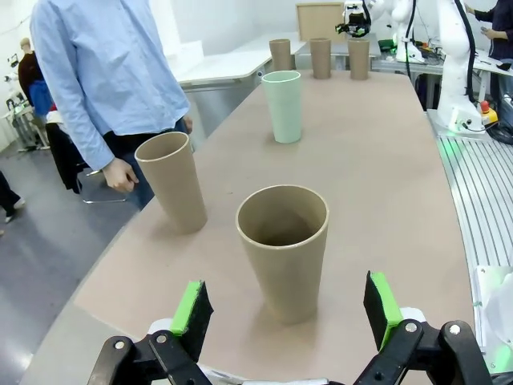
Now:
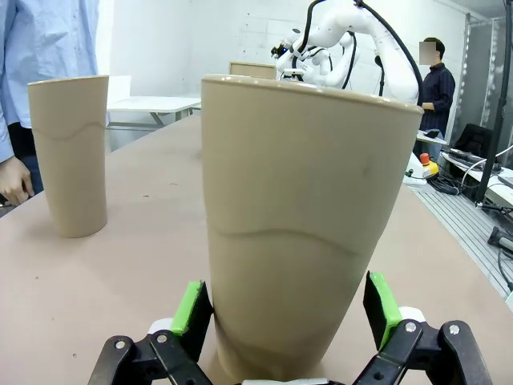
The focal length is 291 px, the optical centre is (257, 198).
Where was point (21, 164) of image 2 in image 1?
[122, 162]
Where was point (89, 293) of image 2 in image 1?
[201, 273]
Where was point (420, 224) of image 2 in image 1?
[434, 206]
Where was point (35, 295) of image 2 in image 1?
[170, 278]
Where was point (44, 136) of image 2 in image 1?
[156, 186]
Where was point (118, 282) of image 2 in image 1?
[217, 264]
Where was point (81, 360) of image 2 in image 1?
hidden
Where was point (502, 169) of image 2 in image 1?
out of view
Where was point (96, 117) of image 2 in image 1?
[187, 168]
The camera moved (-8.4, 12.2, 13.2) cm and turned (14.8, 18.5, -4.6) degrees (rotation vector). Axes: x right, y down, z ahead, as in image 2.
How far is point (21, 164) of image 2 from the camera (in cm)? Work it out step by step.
Same point in image 1: (122, 162)
Lens distortion: too large to triangulate
Depth by eye ~ 50.6 cm
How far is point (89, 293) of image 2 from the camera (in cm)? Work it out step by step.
Same point in image 1: (201, 273)
Lens distortion: too large to triangulate
Depth by eye ~ 19.9 cm
